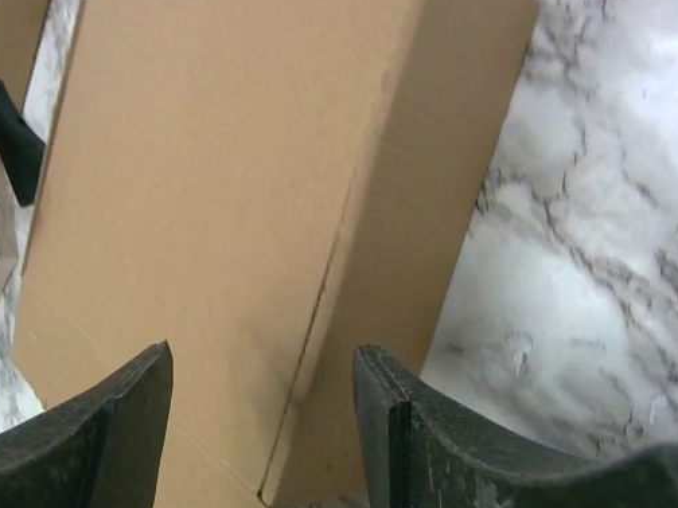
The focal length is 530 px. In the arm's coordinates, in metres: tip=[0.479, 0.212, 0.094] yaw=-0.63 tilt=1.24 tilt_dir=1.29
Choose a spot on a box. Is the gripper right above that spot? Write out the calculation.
Box: pixel (276, 133)
Spot straight below the gripper: (297, 355)
Offset right in the image ≈ -0.005 m
Offset up in the image ≈ 0.073 m
Image right, in the arm's axes = (cos(yaw), sin(yaw)) = (cos(-0.63), sin(-0.63)) = (0.808, -0.589)
Image up, in the arm's axes = (-sin(yaw), cos(yaw)) = (0.589, 0.808)
Move = offset right × image right + offset up × image up = -0.005 × (0.808, -0.589) + 0.073 × (0.589, 0.808) = (0.039, 0.062) m
New position = tip + move = (0.479, 0.212) + (0.039, 0.062) = (0.518, 0.274) m
Length of the move = √(0.039² + 0.062²) = 0.073 m
Lined up (within 0.02 m)? 0.073 ≥ 0.02, so no
